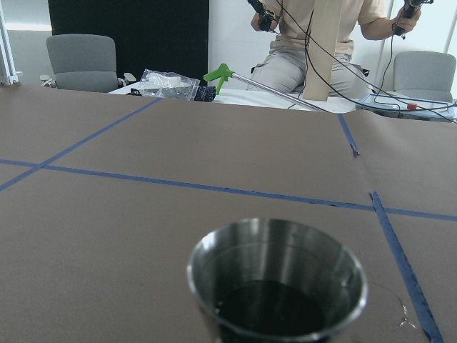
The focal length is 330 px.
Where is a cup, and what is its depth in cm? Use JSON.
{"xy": [270, 280], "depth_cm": 19.8}
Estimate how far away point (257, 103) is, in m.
1.21
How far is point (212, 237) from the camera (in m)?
0.19
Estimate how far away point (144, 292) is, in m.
0.23
